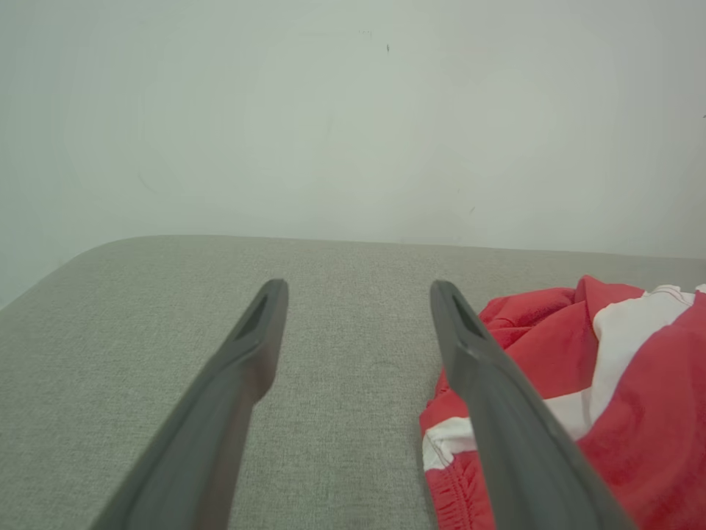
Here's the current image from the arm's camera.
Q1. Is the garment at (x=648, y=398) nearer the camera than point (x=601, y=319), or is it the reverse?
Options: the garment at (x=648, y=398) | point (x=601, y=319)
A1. the garment at (x=648, y=398)

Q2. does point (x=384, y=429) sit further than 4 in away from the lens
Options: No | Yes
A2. Yes

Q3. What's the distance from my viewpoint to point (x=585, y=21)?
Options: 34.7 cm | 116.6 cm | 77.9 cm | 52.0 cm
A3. 52.0 cm

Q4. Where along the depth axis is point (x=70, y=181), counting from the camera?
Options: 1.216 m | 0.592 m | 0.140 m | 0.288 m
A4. 0.592 m

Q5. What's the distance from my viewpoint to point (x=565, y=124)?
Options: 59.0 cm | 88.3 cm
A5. 59.0 cm

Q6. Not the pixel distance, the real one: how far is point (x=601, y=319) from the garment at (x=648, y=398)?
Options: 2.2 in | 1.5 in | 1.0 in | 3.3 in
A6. 2.2 in

